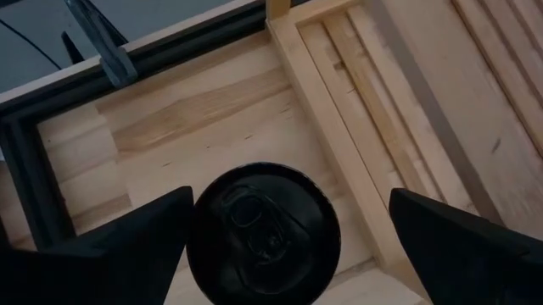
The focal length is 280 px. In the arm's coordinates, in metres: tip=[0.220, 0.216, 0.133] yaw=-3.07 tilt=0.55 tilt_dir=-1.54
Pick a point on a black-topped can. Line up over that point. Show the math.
Black-topped can: pixel (264, 235)
Going straight down, the gripper lands at: (298, 202)
Gap right in the picture ≈ -0.014 m
Gap up in the picture ≈ -0.011 m
Picture right, in the arm's axes = (cos(yaw), sin(yaw)) = (cos(-3.07), sin(-3.07)) = (-0.997, -0.072)
Picture up, in the arm's axes = (-sin(yaw), cos(yaw)) = (0.072, -0.997)
Move = gap right × picture right + gap up × picture up = -0.014 × (-0.997, -0.072) + (-0.011) × (0.072, -0.997) = (0.013, 0.012) m
Target = tip + move = (0.220, 0.216) + (0.013, 0.012) = (0.233, 0.228) m
Length of the move = √(0.013² + 0.012²) = 0.018 m
Already lined up (within 0.02 m)? 0.018 < 0.02, so yes
